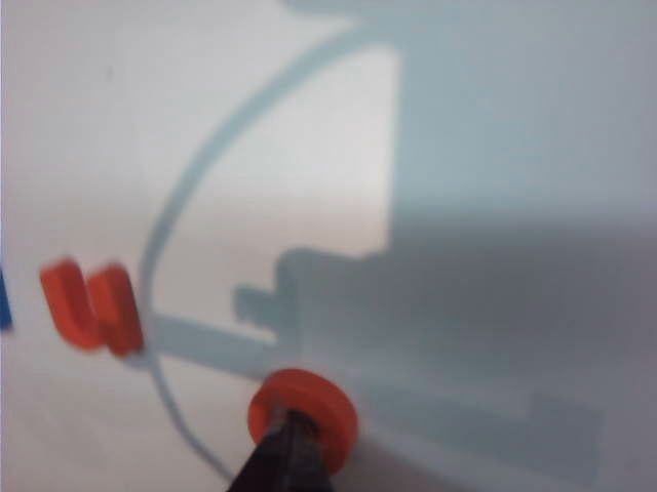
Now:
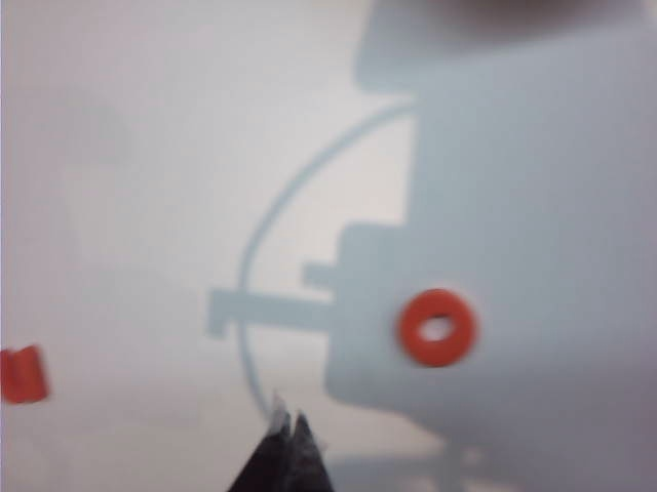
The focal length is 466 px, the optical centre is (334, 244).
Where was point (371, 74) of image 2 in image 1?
out of view
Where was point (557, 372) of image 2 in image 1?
out of view
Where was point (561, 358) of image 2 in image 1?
out of view
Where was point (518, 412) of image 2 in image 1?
out of view
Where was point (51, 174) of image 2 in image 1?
out of view
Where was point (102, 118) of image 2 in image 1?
out of view
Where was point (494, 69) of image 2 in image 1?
out of view
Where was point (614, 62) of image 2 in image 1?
out of view
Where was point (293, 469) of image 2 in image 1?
on the gripper
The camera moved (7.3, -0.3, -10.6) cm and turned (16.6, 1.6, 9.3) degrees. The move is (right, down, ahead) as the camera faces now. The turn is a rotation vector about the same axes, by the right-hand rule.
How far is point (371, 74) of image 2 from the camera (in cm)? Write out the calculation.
Match in image 1: out of view, so can't triangulate
Depth by eye ≈ 15.2 cm
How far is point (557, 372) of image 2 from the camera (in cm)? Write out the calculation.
Match in image 1: out of view, so can't triangulate
Depth by eye ≈ 15.0 cm
